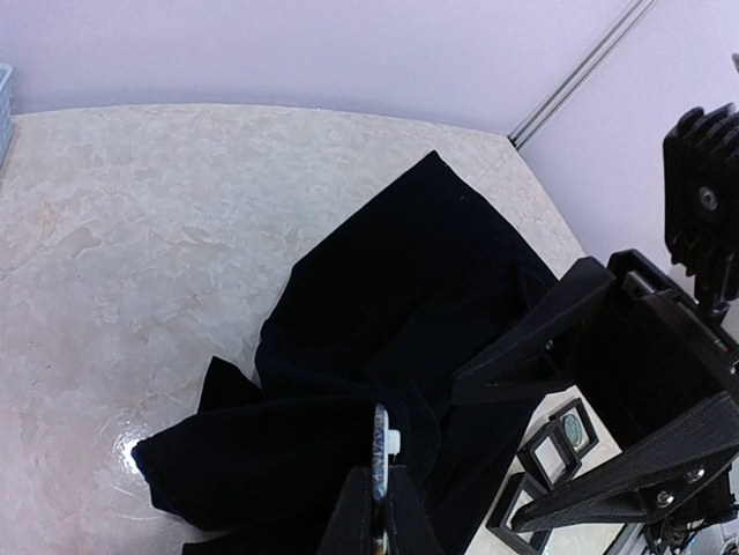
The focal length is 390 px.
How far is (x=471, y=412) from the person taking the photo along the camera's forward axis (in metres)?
0.375

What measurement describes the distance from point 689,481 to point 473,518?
0.272 m

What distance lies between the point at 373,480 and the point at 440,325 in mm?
347

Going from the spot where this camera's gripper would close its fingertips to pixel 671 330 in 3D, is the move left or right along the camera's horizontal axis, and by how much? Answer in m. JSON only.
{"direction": "right", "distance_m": 0.110}

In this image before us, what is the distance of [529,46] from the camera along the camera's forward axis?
592 mm

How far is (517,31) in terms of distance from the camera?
551mm

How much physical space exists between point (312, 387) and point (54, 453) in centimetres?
20.6

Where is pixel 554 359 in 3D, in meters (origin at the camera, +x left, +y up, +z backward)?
(-0.082, -0.037, -0.162)

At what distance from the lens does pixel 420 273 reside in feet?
1.478

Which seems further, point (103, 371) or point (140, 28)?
point (140, 28)

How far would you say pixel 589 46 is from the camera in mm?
633

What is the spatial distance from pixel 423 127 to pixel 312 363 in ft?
1.542

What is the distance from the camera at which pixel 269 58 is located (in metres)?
0.450

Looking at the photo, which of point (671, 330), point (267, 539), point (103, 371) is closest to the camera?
point (671, 330)

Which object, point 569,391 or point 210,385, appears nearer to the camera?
point 210,385

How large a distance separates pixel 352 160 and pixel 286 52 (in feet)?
0.545

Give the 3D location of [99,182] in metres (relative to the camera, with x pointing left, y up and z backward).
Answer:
(0.264, 0.091, -0.332)

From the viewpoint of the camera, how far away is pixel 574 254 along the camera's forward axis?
2.183 feet

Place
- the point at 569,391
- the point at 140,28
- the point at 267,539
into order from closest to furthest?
1. the point at 267,539
2. the point at 140,28
3. the point at 569,391

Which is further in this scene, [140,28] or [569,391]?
[569,391]

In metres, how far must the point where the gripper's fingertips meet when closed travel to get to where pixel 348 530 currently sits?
0.028

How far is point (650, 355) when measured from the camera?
12.9 centimetres

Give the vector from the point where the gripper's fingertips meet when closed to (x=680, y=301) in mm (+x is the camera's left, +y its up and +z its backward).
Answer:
(-127, 42, -39)

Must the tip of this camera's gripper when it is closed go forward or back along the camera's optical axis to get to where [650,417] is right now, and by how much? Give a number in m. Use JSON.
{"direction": "forward", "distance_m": 0.037}

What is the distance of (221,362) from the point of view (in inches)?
11.92

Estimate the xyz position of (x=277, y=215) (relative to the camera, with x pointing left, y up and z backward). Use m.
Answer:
(0.094, 0.061, -0.411)

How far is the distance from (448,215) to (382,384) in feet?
0.867
